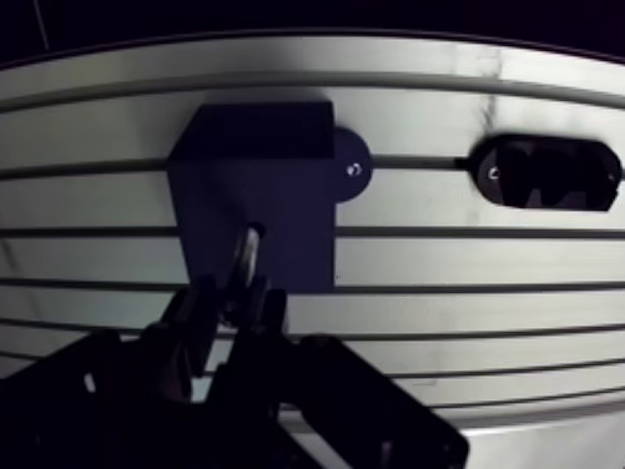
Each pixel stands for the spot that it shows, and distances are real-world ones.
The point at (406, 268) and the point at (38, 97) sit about 269 millimeters from each other.
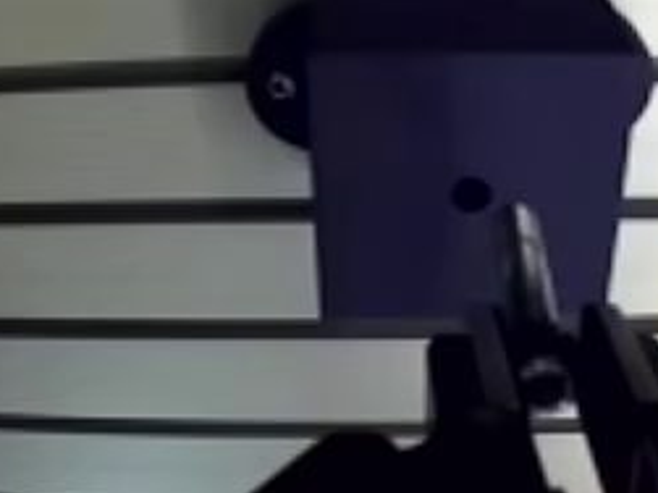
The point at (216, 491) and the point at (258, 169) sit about 156 millimeters from each other.
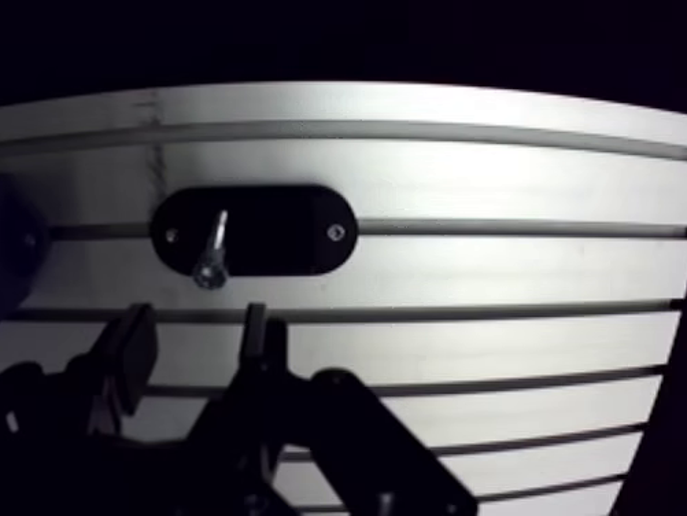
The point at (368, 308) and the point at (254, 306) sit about 132 millimeters from each other.
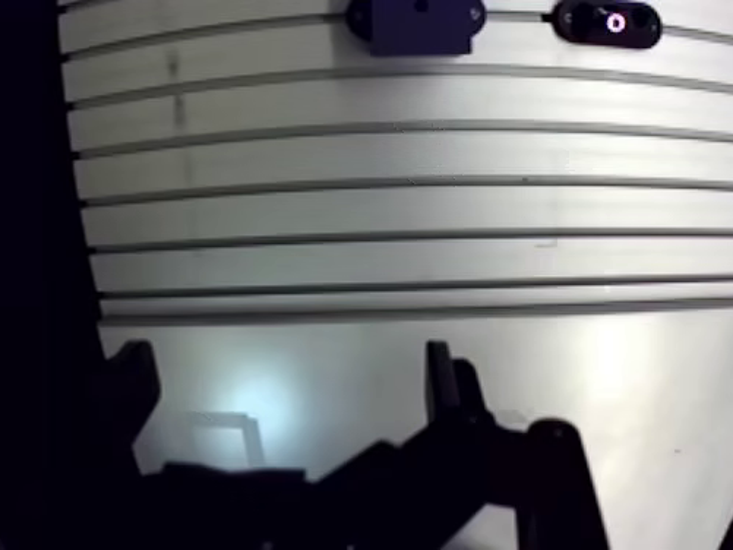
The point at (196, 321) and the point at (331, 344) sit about 139 millimeters from each other.
